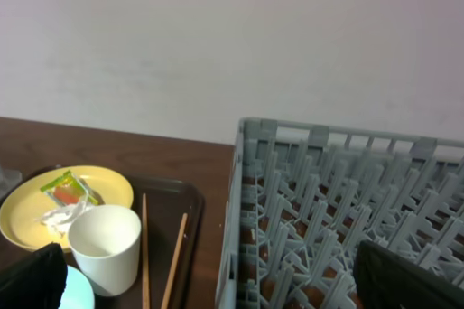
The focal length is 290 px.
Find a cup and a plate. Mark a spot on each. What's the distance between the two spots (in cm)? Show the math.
Cup: at (105, 229), depth ≈ 35.2 cm
Plate: at (27, 204), depth ≈ 44.6 cm
Offset across the image ≈ 15.2 cm
Depth offset = 44.6 - 35.2 = 9.4 cm
Distance = √(offset across the image² + depth offset²) = √(15.2² + 9.4²) = 17.9 cm
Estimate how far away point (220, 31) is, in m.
0.543
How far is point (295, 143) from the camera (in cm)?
54.9
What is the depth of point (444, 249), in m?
0.401
